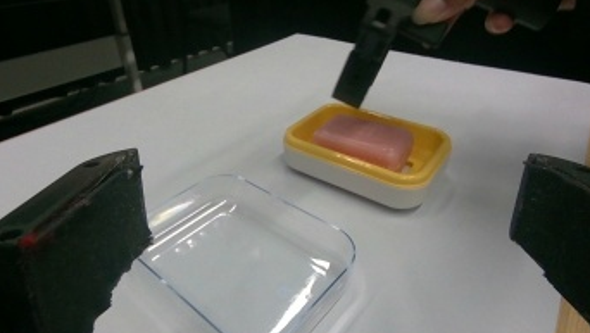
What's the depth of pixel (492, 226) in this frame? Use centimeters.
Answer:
about 27.9 centimeters
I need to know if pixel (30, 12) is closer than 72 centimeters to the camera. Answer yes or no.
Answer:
no
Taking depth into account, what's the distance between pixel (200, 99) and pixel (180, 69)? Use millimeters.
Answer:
about 2116 millimeters
